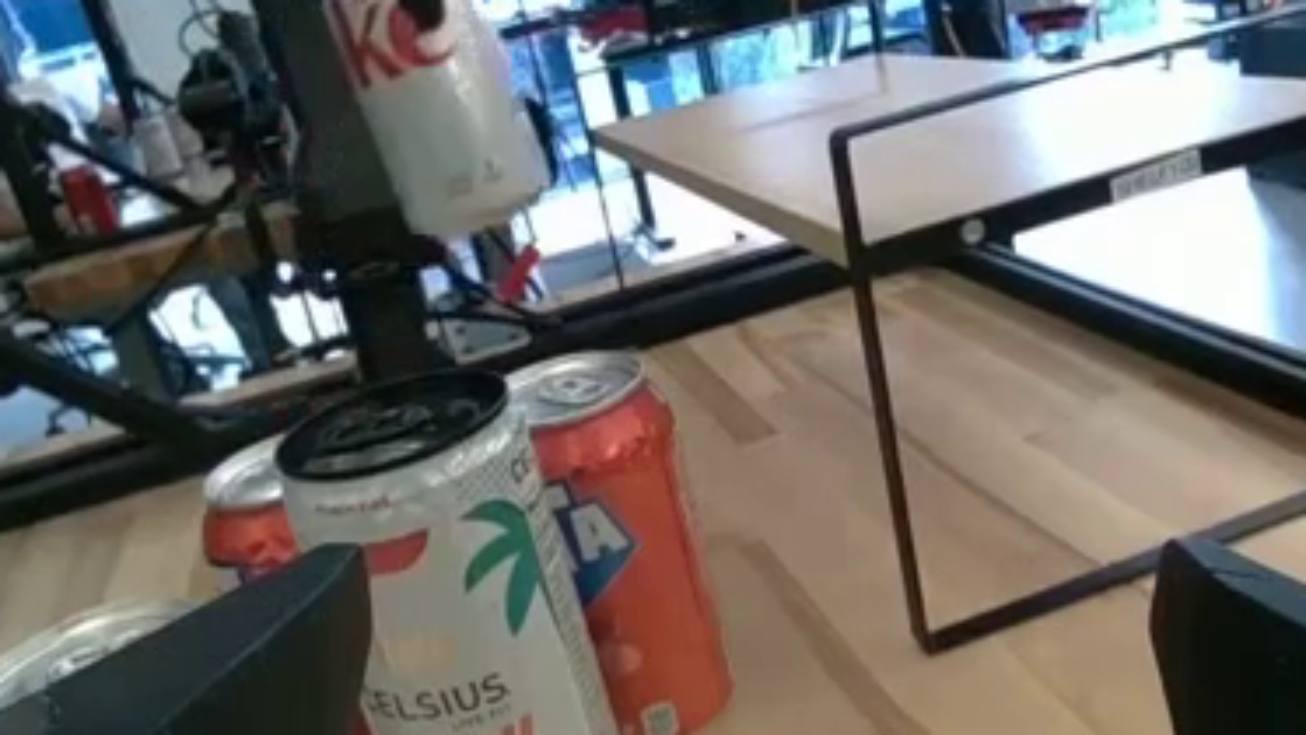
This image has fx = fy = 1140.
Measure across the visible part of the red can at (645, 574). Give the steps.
True size ≈ 12.9 cm
Edge pixels: (578, 359), (695, 730)
Apparent size = √((695 - 578)² + (730 - 359)²) = 389 px
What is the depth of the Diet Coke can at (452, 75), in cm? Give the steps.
True size ≈ 6.3 cm
Edge pixels: (362, 108), (504, 57)
Apparent size = √((504 - 362)² + (108 - 57)²) = 151 px
Depth = focal length · true size / apparent size = 1140 · 6.3 / 151 = 47.6 cm
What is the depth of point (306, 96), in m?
0.657
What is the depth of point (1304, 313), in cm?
233.9
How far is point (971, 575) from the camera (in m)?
0.428
